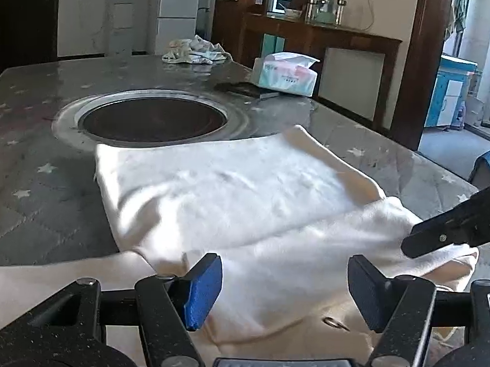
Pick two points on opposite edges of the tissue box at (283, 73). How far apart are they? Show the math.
Actual span ≈ 8.2 cm
Edge pixels: (280, 91), (288, 52)
Apparent span = sqrt((288 - 280)^2 + (91 - 52)^2) = 40 px
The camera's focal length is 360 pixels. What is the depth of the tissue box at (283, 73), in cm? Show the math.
Distance = focal length * actual span / apparent span = 360 * 8.2 / 40 = 73.8 cm
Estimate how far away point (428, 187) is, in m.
0.436
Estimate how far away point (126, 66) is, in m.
0.848
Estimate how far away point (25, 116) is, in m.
0.473
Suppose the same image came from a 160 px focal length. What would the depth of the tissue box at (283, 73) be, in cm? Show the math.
Distance = focal length * actual span / apparent span = 160 * 8.2 / 40 = 32.8 cm
